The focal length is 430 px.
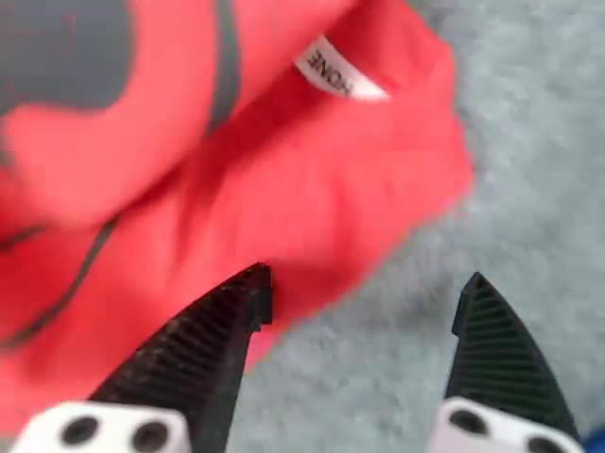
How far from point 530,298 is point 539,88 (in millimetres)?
72

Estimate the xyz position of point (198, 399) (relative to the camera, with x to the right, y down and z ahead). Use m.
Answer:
(-0.019, 0.035, 0.084)

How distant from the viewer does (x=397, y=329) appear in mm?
158

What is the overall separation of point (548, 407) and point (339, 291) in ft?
0.247

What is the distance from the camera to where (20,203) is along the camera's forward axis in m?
0.137

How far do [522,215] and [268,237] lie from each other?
0.264 feet

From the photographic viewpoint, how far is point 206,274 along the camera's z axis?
0.146 meters

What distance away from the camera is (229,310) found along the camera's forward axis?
112 mm

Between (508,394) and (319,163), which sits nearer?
(508,394)

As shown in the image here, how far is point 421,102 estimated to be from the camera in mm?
119

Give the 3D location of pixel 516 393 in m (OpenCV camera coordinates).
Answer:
(0.042, 0.033, 0.082)

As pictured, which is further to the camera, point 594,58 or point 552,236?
point 552,236

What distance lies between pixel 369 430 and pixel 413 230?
0.097 m

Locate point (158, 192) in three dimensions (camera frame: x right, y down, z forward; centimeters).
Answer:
(-4.5, -0.9, 13.7)

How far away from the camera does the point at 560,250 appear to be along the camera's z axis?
0.141 metres

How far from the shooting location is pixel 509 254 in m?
0.142

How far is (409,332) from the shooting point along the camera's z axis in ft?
0.519

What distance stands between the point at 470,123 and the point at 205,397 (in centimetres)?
10.0

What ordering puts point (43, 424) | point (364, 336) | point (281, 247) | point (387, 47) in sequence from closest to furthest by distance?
point (43, 424)
point (387, 47)
point (281, 247)
point (364, 336)

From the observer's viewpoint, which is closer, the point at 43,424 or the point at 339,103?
the point at 43,424

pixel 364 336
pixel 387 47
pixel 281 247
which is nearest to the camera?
pixel 387 47

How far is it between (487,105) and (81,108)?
0.378ft

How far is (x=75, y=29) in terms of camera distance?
0.115 meters
